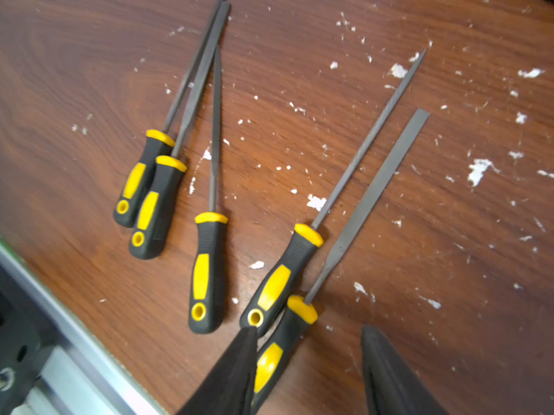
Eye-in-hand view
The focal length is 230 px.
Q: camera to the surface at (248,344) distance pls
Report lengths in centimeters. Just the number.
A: 7.7
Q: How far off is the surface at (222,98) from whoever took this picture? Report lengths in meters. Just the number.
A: 0.171
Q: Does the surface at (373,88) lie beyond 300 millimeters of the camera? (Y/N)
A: N
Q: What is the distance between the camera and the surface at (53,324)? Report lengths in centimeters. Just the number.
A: 17.9
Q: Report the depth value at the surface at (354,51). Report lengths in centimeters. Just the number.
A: 14.7
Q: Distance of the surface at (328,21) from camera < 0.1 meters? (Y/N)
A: N
